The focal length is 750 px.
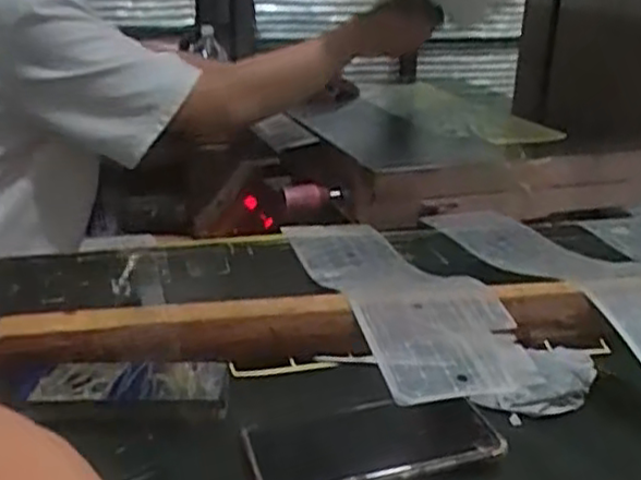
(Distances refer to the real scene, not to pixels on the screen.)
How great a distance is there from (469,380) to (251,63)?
0.680 metres

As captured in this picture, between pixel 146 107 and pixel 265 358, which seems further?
pixel 146 107

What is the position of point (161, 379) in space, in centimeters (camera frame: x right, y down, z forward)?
(-11.5, 10.1, 54.6)

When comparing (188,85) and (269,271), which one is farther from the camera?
(188,85)

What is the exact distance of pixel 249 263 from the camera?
32.50 inches

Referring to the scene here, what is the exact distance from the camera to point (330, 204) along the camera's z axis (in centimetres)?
117.3

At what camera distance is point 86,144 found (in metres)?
1.048

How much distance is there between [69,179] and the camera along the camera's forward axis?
1.119 meters

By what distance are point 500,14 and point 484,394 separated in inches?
70.23

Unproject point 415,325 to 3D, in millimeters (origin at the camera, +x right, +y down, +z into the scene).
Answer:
(78, 70, 616)

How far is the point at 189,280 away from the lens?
2.571ft

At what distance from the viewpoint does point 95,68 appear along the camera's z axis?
3.343 ft

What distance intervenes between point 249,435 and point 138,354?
0.399ft

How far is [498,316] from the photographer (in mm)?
640

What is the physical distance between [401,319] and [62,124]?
0.643 metres

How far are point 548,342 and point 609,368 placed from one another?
52 mm

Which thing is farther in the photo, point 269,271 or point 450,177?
point 450,177

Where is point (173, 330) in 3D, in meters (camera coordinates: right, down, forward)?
(-0.115, 0.071, 0.589)

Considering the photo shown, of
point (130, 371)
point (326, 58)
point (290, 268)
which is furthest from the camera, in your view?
point (326, 58)

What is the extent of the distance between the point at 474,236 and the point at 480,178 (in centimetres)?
18.7

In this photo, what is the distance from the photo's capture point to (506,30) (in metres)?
2.216

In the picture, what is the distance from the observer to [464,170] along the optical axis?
108.9cm

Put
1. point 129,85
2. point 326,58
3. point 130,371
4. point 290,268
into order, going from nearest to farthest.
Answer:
1. point 130,371
2. point 290,268
3. point 129,85
4. point 326,58
